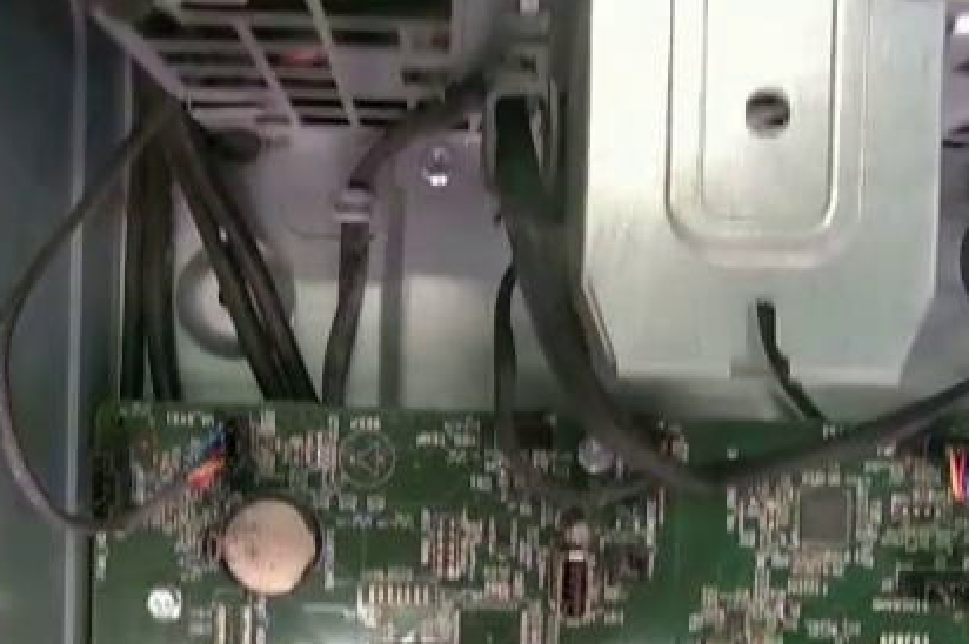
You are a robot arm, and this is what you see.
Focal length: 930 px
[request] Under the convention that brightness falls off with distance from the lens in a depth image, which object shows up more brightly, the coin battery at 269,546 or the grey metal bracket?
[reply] the grey metal bracket
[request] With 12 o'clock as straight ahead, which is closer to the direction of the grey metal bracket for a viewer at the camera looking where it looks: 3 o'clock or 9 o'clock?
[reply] 3 o'clock
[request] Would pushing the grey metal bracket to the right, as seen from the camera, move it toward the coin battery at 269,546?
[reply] no
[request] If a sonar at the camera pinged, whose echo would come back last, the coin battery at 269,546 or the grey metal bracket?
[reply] the coin battery
